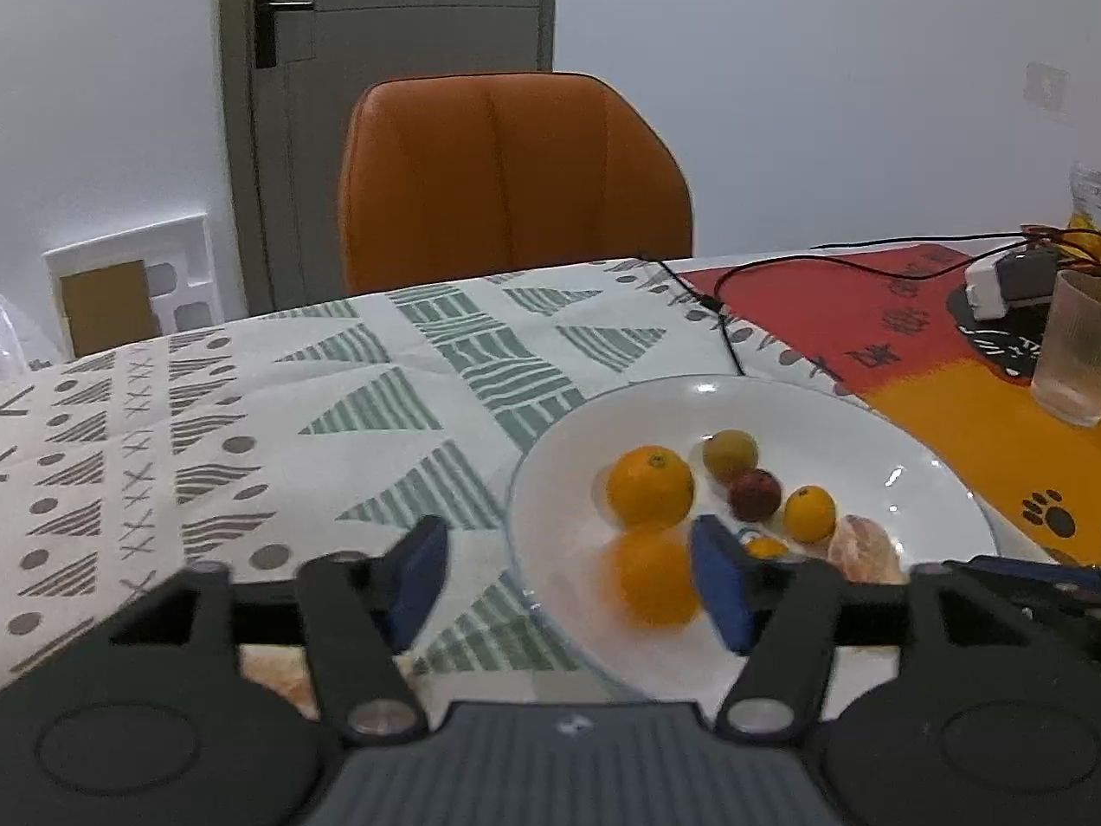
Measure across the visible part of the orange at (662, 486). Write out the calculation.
True size ~ 3.7 cm
Opposite edges: (607, 486), (694, 486)
Size in the image = 694 - 607 = 87 px
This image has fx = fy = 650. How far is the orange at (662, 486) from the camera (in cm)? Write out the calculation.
Distance from the camera = focal length * true size / size in the image = 650 * 3.7 / 87 = 27.6 cm
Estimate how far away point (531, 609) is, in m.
0.23
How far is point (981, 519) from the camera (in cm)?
23.0
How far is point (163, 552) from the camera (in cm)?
23.2
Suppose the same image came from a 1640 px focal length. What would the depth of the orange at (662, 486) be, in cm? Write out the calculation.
Distance from the camera = focal length * true size / size in the image = 1640 * 3.7 / 87 = 69.7 cm
